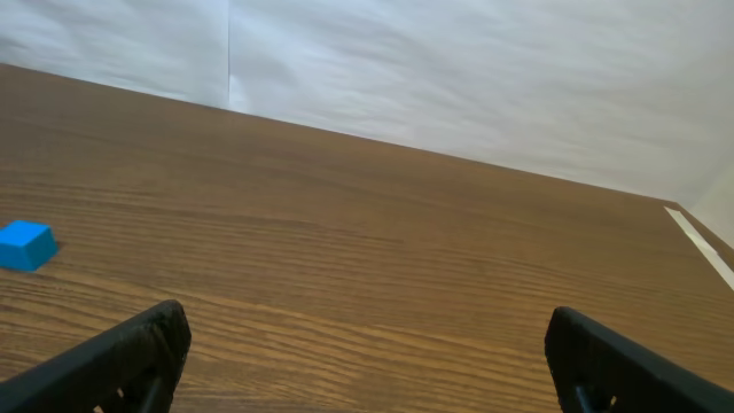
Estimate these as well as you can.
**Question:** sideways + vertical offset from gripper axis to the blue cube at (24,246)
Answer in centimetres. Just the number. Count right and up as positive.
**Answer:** -25.6, -8.0

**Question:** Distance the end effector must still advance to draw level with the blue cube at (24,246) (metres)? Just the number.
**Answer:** 0.153

